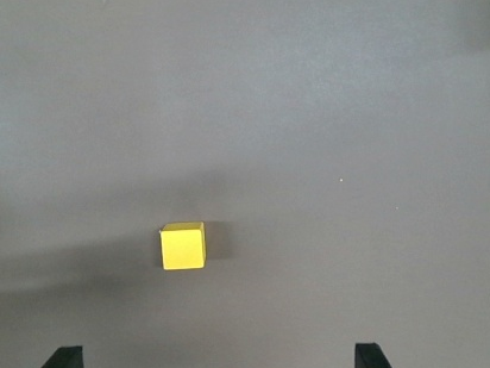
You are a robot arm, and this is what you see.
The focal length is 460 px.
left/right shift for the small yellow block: left 0.07 meters
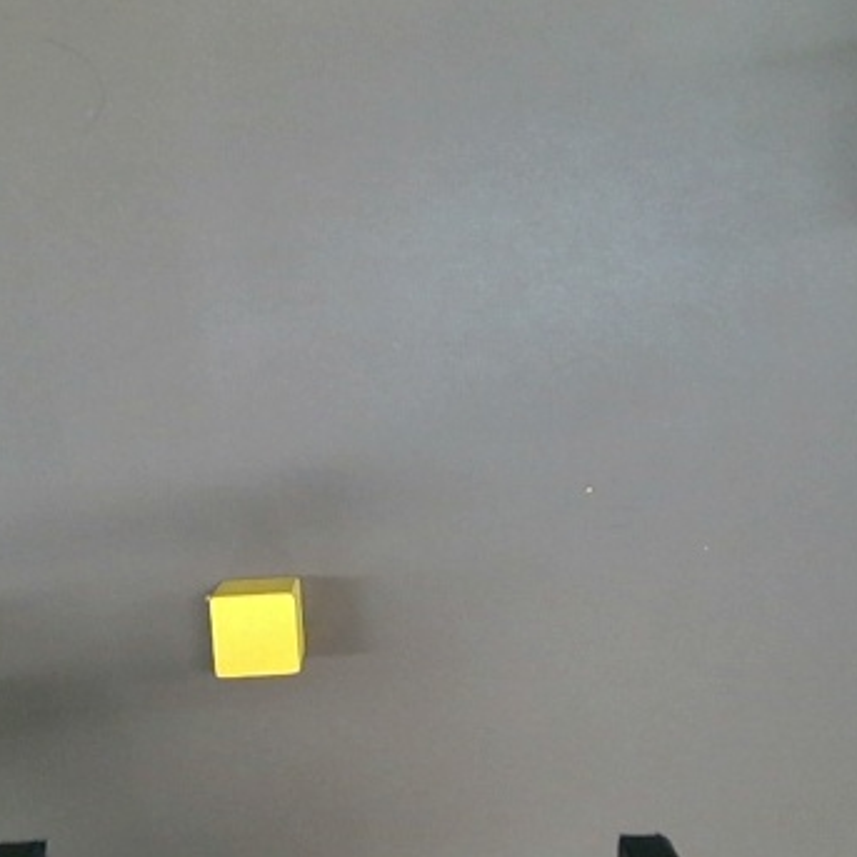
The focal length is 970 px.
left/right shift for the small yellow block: left 0.07 meters
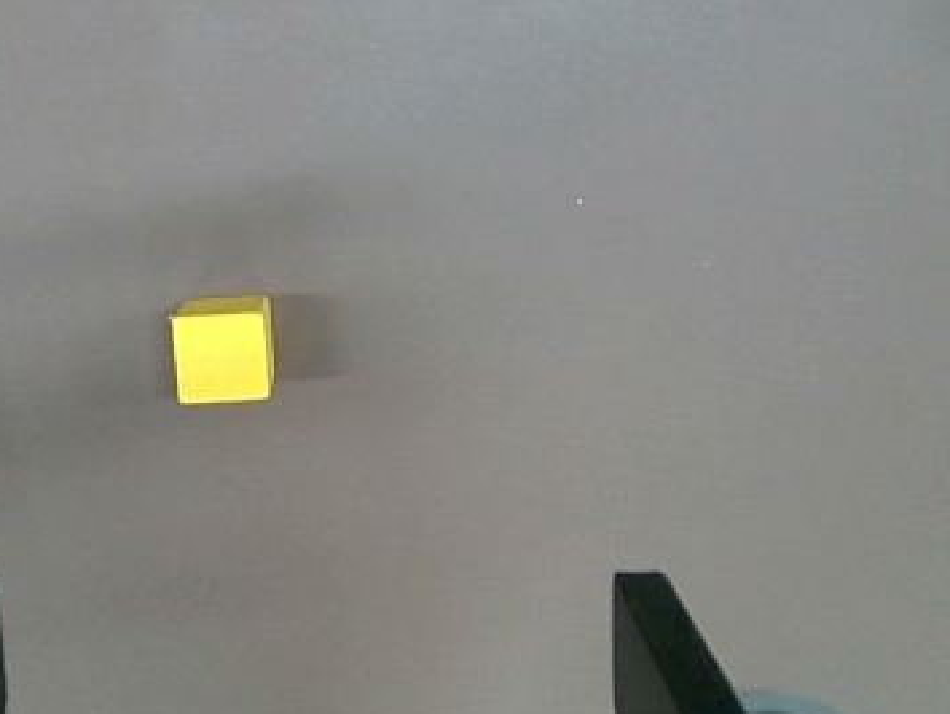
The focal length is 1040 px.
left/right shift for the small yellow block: left 0.07 meters
